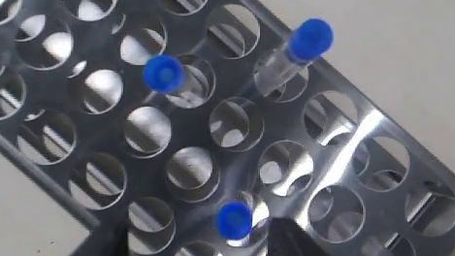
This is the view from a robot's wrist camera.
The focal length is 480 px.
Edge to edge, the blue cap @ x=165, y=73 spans 1.3 cm.
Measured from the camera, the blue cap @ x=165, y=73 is 15.3 cm away.
